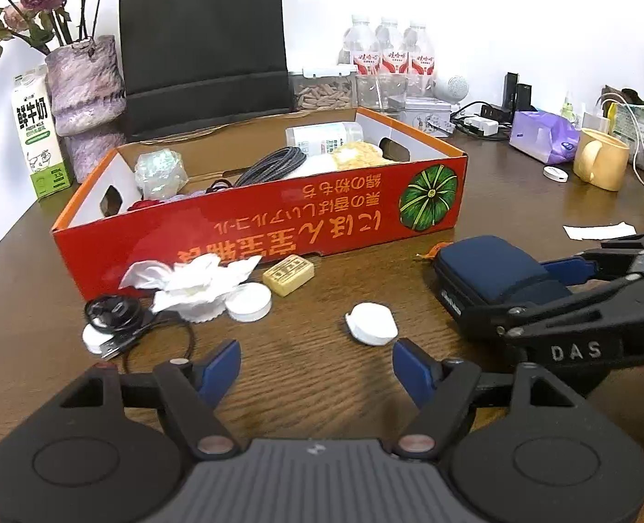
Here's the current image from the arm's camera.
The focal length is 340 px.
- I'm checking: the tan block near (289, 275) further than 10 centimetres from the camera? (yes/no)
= yes
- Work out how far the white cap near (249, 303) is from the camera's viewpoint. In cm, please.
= 21.7
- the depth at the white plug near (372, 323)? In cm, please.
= 19.5
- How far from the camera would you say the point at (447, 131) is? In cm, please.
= 57.1
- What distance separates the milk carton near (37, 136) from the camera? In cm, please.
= 40.6
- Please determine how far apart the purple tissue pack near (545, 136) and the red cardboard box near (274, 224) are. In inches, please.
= 19.7
